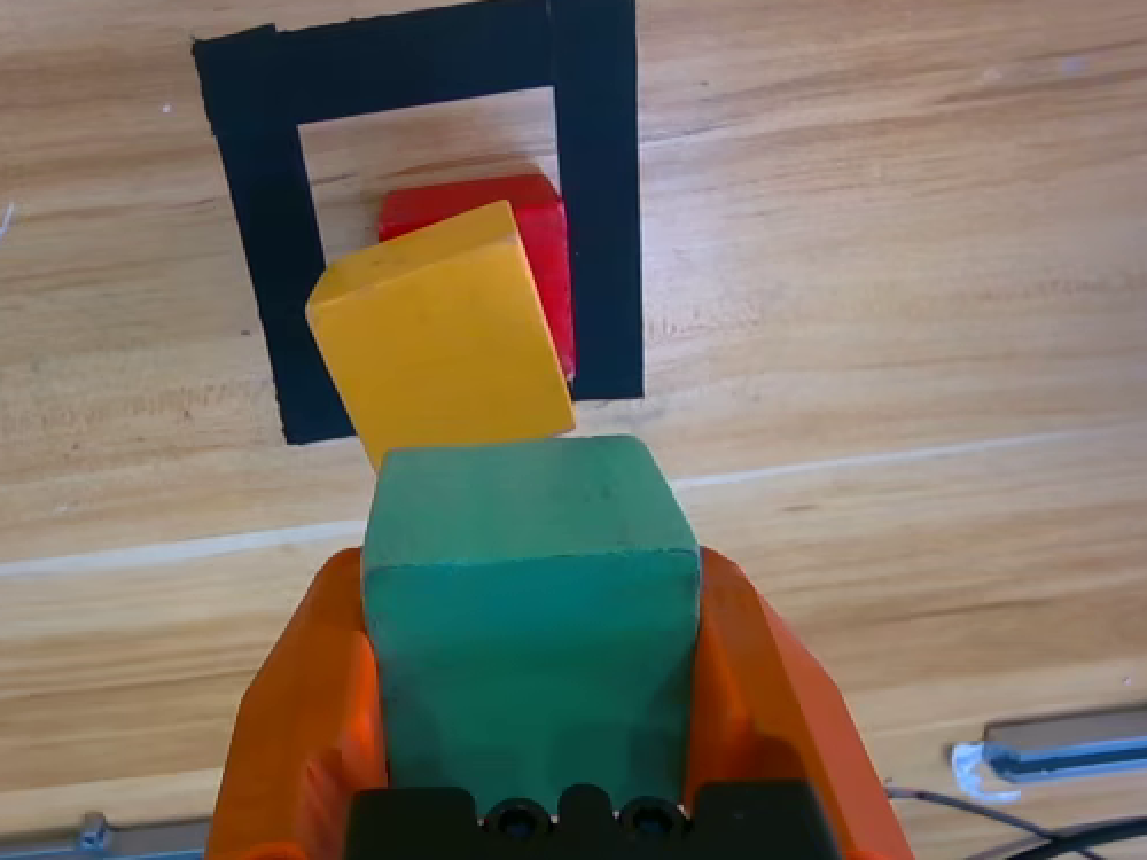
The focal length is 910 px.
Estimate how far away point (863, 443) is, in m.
0.27
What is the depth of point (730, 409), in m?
0.26
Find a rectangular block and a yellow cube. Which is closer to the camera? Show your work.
Rectangular block: pixel (528, 567), depth ~ 11.3 cm
Yellow cube: pixel (427, 319), depth ~ 16.1 cm
Compare the depths: 11.3 < 16.1
Closer to the camera: rectangular block
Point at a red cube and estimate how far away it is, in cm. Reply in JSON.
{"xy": [411, 209], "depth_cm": 20.8}
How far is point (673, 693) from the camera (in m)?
0.12
